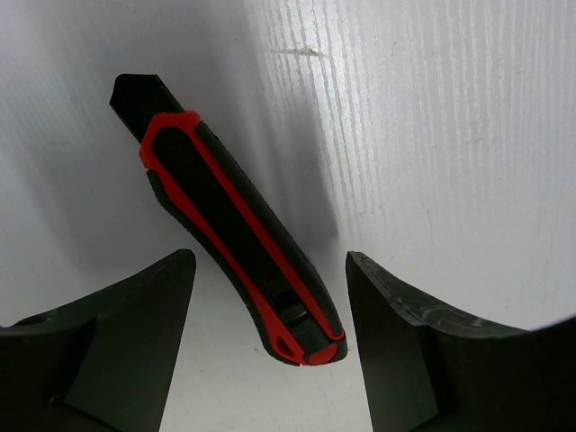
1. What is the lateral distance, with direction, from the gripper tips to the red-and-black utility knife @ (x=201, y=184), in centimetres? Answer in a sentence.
The left-right offset of the red-and-black utility knife @ (x=201, y=184) with respect to the end effector is 2.3cm left.
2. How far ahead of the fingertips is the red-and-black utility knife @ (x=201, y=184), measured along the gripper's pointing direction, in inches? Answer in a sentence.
In the gripper's forward direction, the gap from the tips to the red-and-black utility knife @ (x=201, y=184) measures 0.2in.
